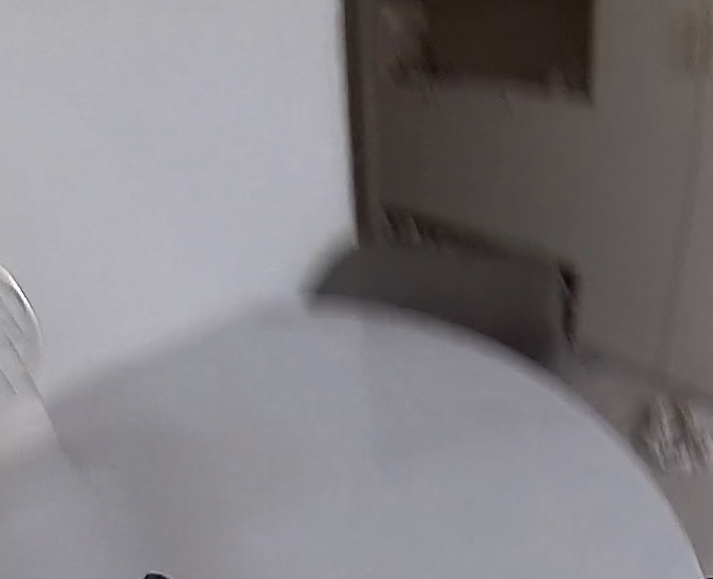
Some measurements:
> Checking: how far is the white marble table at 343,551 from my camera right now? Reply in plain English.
Close to 58 cm.
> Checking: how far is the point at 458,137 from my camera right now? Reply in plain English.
Close to 246 cm.
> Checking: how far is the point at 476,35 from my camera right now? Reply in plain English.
Close to 238 cm.
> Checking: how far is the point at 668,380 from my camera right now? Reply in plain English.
Close to 198 cm.
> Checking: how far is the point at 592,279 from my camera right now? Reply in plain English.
Close to 214 cm.
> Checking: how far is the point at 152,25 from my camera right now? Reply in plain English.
Close to 80 cm.
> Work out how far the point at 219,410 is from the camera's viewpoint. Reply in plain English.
83 cm from the camera.
